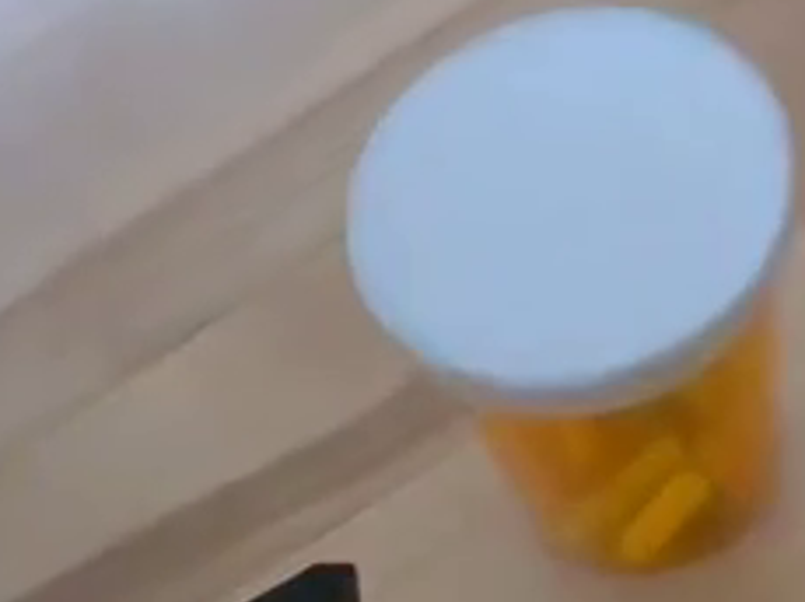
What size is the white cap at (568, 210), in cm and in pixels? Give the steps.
Real span ≈ 4.2 cm
Edge pixels: (351, 210), (789, 210)
Span in the image = 789 − 351 = 438 px
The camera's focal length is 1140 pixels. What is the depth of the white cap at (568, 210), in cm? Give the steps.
Depth = focal length × real span / span in the image = 1140 × 4.2 / 438 = 10.9 cm
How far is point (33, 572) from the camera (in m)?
0.18
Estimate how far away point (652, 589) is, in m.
0.16
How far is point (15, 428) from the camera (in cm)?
19.7
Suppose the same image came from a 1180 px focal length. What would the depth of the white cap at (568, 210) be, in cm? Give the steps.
Depth = focal length × real span / span in the image = 1180 × 4.2 / 438 = 11.3 cm
